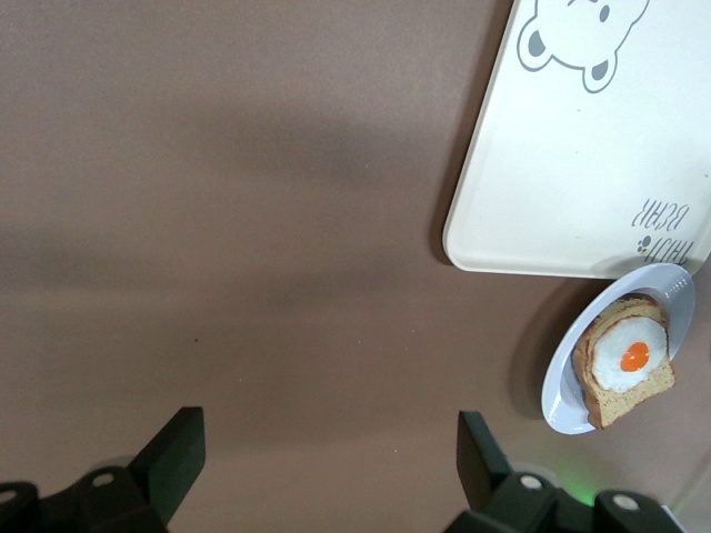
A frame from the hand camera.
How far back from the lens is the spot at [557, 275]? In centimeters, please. 41.8 centimeters
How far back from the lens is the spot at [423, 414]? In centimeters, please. 42.5 centimeters
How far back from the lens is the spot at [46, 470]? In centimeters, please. 28.9 centimeters
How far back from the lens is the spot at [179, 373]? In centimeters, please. 29.9 centimeters
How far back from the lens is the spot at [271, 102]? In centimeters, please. 25.0 centimeters
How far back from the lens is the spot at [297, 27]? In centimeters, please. 23.9 centimeters
